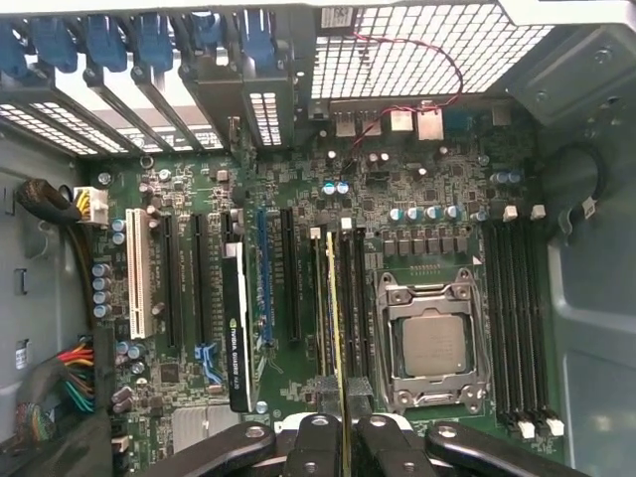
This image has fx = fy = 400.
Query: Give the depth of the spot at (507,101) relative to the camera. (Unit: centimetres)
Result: 26.0 centimetres.
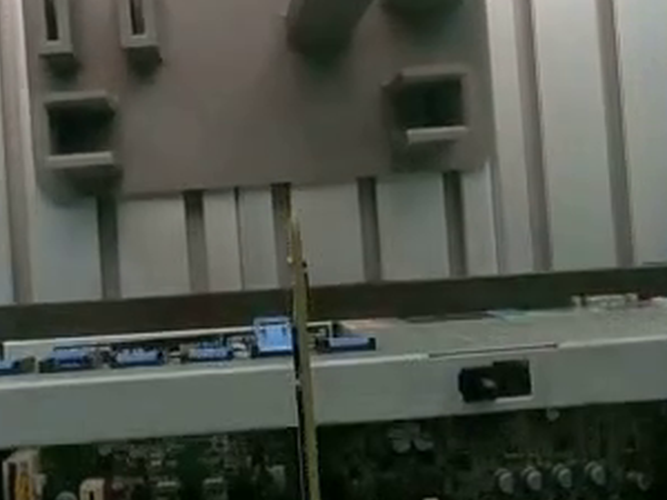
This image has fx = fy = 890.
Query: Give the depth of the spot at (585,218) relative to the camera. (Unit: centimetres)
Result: 42.0 centimetres.
